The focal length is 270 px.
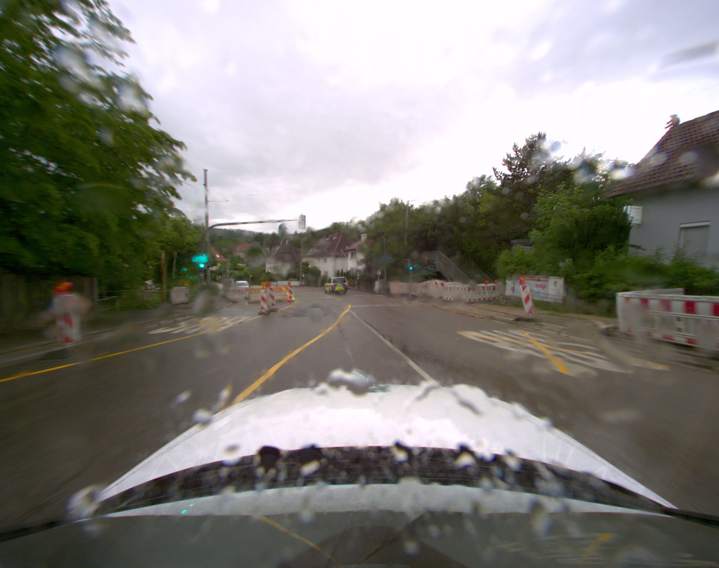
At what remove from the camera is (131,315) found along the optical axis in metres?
11.6

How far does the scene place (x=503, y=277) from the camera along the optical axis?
50.1 ft

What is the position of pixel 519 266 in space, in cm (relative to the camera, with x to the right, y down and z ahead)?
(812, -80, 1409)

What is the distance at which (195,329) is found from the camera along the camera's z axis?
885 cm

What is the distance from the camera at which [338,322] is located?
10282 mm

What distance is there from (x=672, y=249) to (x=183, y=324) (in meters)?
19.0

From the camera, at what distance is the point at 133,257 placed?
14.8 meters

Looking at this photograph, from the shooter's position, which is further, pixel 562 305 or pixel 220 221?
pixel 220 221

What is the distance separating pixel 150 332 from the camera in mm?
8458

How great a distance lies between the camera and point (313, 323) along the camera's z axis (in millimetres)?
10143

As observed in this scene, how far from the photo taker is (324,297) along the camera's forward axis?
25.9 meters

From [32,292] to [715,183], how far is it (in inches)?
885

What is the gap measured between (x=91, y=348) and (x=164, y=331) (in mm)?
2623

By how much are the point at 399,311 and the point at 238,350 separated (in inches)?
345

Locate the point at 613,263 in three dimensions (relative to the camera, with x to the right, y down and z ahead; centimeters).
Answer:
(980, -74, 1061)

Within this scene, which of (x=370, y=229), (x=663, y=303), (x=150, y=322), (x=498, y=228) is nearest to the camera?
(x=663, y=303)

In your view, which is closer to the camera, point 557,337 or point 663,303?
point 663,303

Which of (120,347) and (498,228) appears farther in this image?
(498,228)

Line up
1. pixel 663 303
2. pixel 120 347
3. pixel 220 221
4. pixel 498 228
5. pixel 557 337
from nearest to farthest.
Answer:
pixel 663 303
pixel 120 347
pixel 557 337
pixel 220 221
pixel 498 228

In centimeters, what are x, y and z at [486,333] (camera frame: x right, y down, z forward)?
(361, 150, 793)

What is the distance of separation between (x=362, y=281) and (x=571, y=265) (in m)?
27.2

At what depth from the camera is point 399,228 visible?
29.1 meters

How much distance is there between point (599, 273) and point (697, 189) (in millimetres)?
4279
